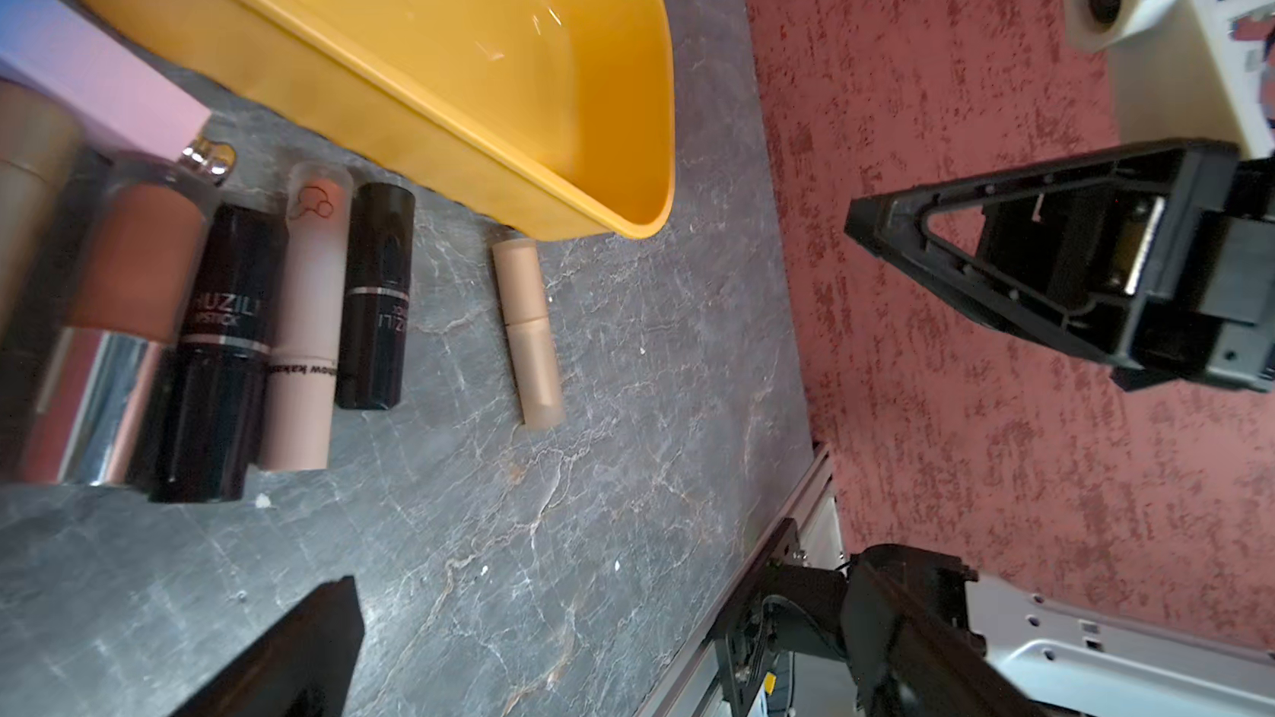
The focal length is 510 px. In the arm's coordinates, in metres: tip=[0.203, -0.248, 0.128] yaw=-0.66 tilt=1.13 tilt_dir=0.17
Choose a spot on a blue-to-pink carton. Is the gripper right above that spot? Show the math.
Blue-to-pink carton: at (36, 42)
Spot straight below the gripper: (291, 546)
Offset right in the picture ≈ -0.080 m
Offset up in the picture ≈ 0.110 m
Picture right, in the arm's axes = (cos(yaw), sin(yaw)) = (cos(-0.66), sin(-0.66)) = (0.790, -0.613)
Picture up, in the arm's axes = (-sin(yaw), cos(yaw)) = (0.613, 0.790)
Move = offset right × picture right + offset up × picture up = -0.080 × (0.790, -0.613) + 0.110 × (0.613, 0.790) = (0.004, 0.136) m
Target = tip + move = (0.203, -0.248) + (0.004, 0.136) = (0.207, -0.112) m
Distance to move = √(0.004² + 0.136²) = 0.136 m
Lined up (within 0.02 m)? 0.136 ≥ 0.02, so no
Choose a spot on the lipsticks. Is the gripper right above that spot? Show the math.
Lipsticks: at (258, 325)
Spot straight below the gripper: (291, 546)
Offset right in the picture ≈ -0.027 m
Offset up in the picture ≈ 0.059 m
Picture right, in the arm's axes = (cos(yaw), sin(yaw)) = (cos(-0.66), sin(-0.66)) = (0.790, -0.613)
Picture up, in the arm's axes = (-sin(yaw), cos(yaw)) = (0.613, 0.790)
Move = offset right × picture right + offset up × picture up = -0.027 × (0.790, -0.613) + 0.059 × (0.613, 0.790) = (0.015, 0.063) m
Target = tip + move = (0.203, -0.248) + (0.015, 0.063) = (0.218, -0.185) m
Distance to move = √(0.015² + 0.063²) = 0.065 m
Lined up (within 0.02 m)? 0.065 ≥ 0.02, so no
